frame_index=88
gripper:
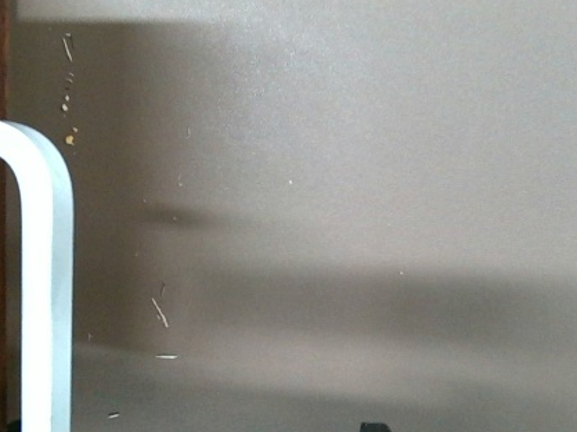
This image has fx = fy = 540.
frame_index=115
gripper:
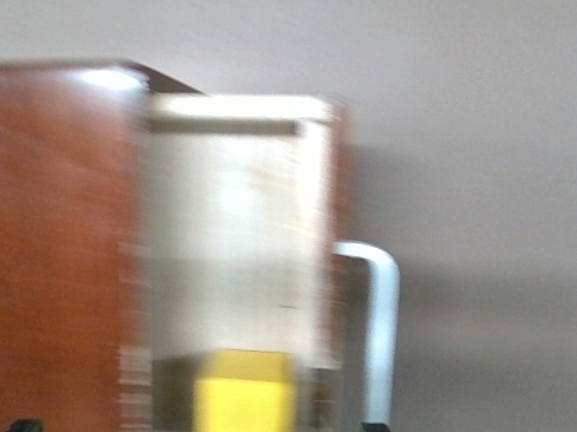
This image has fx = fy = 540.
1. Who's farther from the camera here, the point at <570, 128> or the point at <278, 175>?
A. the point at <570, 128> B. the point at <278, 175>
A
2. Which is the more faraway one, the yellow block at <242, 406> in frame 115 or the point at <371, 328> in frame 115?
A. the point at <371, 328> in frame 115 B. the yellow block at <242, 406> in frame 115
A
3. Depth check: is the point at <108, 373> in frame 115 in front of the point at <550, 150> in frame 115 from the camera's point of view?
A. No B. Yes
B
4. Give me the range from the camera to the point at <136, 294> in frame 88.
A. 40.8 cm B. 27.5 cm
B
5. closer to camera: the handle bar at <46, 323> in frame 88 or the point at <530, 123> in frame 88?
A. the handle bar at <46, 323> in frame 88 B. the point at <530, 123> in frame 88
A
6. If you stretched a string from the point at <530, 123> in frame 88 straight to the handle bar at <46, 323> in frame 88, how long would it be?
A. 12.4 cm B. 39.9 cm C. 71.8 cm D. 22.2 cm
D
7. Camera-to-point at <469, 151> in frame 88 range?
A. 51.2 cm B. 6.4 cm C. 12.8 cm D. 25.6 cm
D
